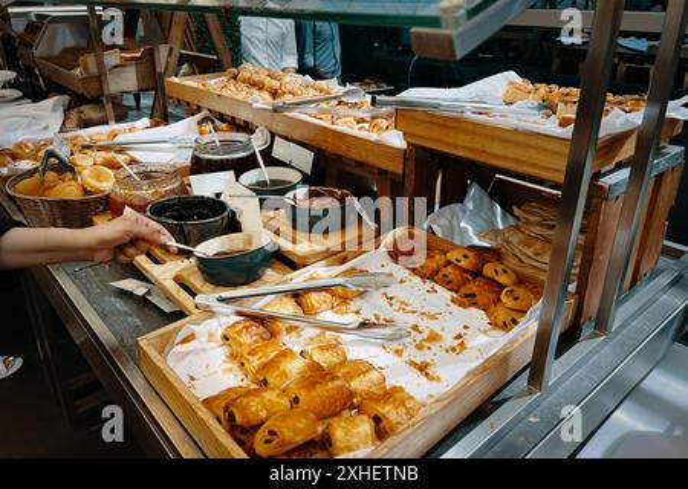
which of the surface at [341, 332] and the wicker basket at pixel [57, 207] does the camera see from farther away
The wicker basket at pixel [57, 207].

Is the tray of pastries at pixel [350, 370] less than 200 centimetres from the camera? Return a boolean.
True

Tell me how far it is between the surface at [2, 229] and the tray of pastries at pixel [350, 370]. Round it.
About 65 centimetres.

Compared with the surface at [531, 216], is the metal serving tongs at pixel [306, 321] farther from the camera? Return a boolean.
False

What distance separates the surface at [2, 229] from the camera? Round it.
About 120 centimetres.

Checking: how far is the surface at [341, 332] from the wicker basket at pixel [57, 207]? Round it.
About 75 centimetres.

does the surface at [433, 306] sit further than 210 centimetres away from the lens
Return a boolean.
False

